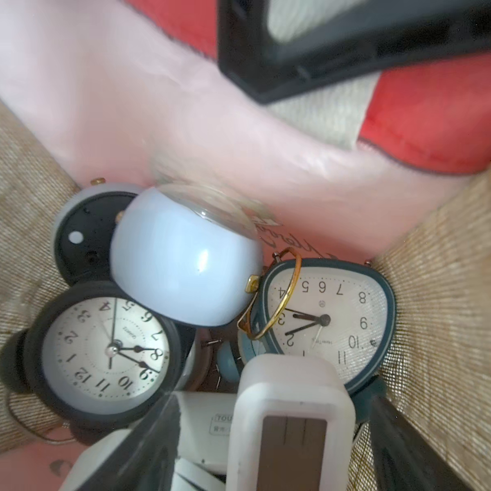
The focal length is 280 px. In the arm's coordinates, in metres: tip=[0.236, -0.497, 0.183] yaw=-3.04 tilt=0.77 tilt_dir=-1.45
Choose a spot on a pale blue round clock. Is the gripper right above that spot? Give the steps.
Pale blue round clock: at (182, 259)
Where the gripper would land: (282, 393)
Offset right in the picture ≈ -0.050 m
Offset up in the picture ≈ 0.057 m
Picture right, in the arm's axes = (cos(yaw), sin(yaw)) = (cos(-3.04), sin(-3.04)) = (-0.995, -0.101)
Picture up, in the arm's axes = (-sin(yaw), cos(yaw)) = (0.101, -0.995)
Move = offset right × picture right + offset up × picture up = -0.050 × (-0.995, -0.101) + 0.057 × (0.101, -0.995) = (0.056, -0.052) m
Target = tip + move = (0.236, -0.497) + (0.056, -0.052) = (0.292, -0.549) m
Length of the move = √(0.056² + (-0.052)²) = 0.076 m
Lined up (within 0.02 m)? 0.076 ≥ 0.02, so no
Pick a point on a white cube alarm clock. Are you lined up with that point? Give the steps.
White cube alarm clock: at (289, 421)
Where the gripper would land: (282, 393)
Offset right in the picture ≈ 0.003 m
Offset up in the picture ≈ -0.010 m
Picture right, in the arm's axes = (cos(yaw), sin(yaw)) = (cos(-3.04), sin(-3.04)) = (-0.995, -0.101)
Picture up, in the arm's axes = (-sin(yaw), cos(yaw)) = (0.101, -0.995)
Move = offset right × picture right + offset up × picture up = 0.003 × (-0.995, -0.101) + (-0.010) × (0.101, -0.995) = (-0.004, 0.010) m
Target = tip + move = (0.236, -0.497) + (-0.004, 0.010) = (0.232, -0.487) m
Length of the move = √((-0.004)² + 0.010²) = 0.011 m
Lined up (within 0.02 m)? 0.011 < 0.02, so yes
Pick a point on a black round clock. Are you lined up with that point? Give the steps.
Black round clock: at (105, 352)
Where the gripper would land: (282, 393)
Offset right in the picture ≈ -0.104 m
Offset up in the picture ≈ 0.015 m
Picture right, in the arm's axes = (cos(yaw), sin(yaw)) = (cos(-3.04), sin(-3.04)) = (-0.995, -0.101)
Picture up, in the arm's axes = (-sin(yaw), cos(yaw)) = (0.101, -0.995)
Move = offset right × picture right + offset up × picture up = -0.104 × (-0.995, -0.101) + 0.015 × (0.101, -0.995) = (0.105, -0.004) m
Target = tip + move = (0.236, -0.497) + (0.105, -0.004) = (0.341, -0.501) m
Length of the move = √(0.105² + (-0.004)²) = 0.105 m
Lined up (within 0.02 m)? 0.105 ≥ 0.02, so no
